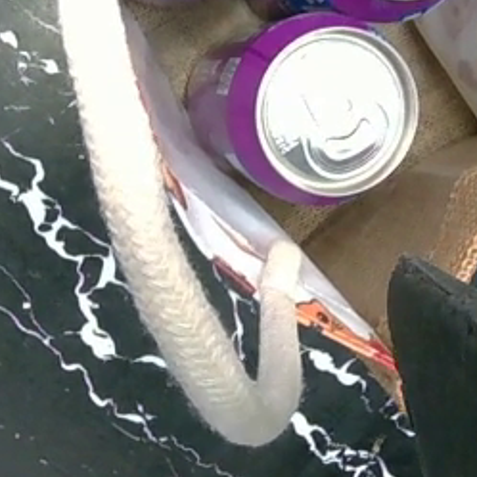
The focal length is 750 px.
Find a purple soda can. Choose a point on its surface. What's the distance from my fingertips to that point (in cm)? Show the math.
Where the fingertips would meet: pixel (176, 267), depth ≈ 14.9 cm
Purple soda can: pixel (307, 104), depth ≈ 23.8 cm
Ahead = object depth − fingertip depth = 23.8 − 14.9 = 8.9 cm
Right of the fingertips ≈ 4.0 cm
Down from the fingertips ≈ -4.0 cm
Straight-line distance = √(ahead² + right² + down²) = √(8.9² + 4.0² + (-4.0)²) = 10.5 cm
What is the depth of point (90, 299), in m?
0.356
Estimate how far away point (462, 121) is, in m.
0.358
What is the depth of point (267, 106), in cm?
23.7
